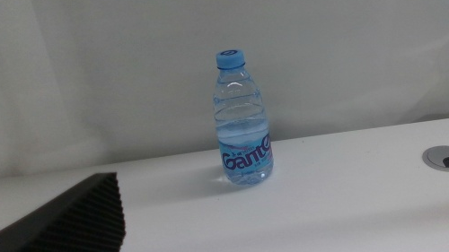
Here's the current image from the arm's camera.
Question: How far forward until the jaws are level with the bottle? In millimetres, please.
Answer: 340

Question: The bottle, left or right of the fingertips, and how much? In millimetres, please. Positive means right.
Answer: -47

